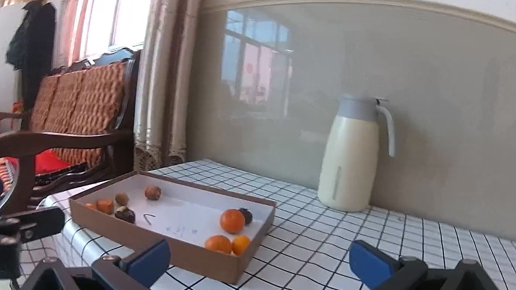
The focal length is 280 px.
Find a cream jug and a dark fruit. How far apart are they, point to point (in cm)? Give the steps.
Cream jug: at (349, 161), depth ≈ 61.2 cm
Dark fruit: at (246, 215), depth ≈ 51.1 cm
Offset across the image ≈ 25.3 cm
Depth offset = 61.2 − 51.1 = 10.1 cm
Distance = √(offset across the image² + depth offset²) = √(25.3² + 10.1²) = 27.2 cm
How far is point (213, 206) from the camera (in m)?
0.569
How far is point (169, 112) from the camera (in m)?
0.932
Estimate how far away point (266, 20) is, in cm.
78.4
